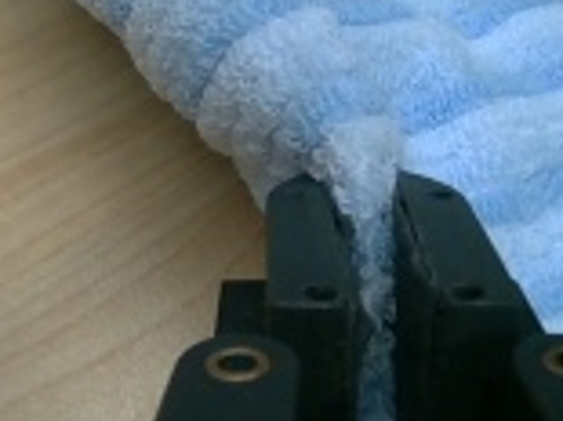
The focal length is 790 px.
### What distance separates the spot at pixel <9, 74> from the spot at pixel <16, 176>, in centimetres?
2.3 cm

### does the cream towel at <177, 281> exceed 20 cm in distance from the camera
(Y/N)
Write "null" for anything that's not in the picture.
null

